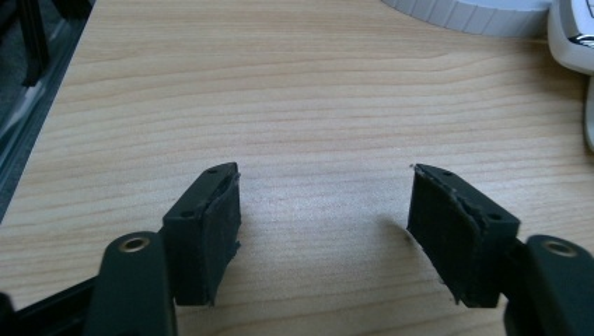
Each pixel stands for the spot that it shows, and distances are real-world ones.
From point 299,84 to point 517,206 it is 10.4 cm.
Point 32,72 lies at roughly 89.1 cm from the camera.
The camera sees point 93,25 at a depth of 15.8 cm.
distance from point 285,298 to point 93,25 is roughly 16.7 cm
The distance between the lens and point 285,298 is 9.6 cm.
